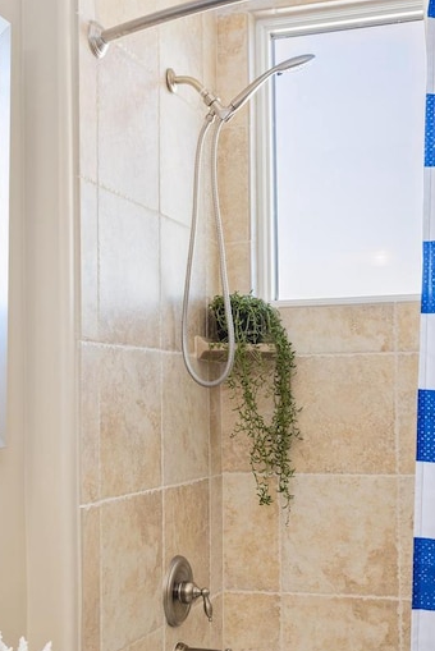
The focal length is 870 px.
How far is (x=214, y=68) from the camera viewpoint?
285 centimetres

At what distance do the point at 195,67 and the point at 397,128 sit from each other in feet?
2.09

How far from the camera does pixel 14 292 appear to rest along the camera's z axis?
1.83 meters

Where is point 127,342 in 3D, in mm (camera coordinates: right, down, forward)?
(-213, 42, 2087)

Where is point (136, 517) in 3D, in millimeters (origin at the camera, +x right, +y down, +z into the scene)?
(-195, 461, 2072)

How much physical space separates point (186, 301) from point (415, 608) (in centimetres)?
112

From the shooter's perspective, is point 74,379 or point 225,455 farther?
point 225,455

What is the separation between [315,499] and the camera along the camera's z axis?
2604mm

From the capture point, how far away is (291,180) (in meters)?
2.82

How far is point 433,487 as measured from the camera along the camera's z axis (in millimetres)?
1512

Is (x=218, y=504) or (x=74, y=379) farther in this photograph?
(x=218, y=504)

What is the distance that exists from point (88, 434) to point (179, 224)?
80 cm

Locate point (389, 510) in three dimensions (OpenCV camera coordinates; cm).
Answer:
(51, 55, 252)

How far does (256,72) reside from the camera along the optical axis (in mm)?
2851

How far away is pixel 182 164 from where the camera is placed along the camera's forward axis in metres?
2.50

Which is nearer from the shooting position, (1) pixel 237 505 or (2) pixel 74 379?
(2) pixel 74 379

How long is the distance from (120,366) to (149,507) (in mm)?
375

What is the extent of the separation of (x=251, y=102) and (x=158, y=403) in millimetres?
1104

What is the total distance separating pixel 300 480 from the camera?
2627mm

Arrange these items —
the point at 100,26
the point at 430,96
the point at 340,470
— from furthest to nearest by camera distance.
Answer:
the point at 340,470, the point at 100,26, the point at 430,96

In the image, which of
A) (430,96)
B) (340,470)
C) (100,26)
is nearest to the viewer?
(430,96)

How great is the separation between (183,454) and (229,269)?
0.67 meters

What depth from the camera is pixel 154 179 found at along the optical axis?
7.55 feet
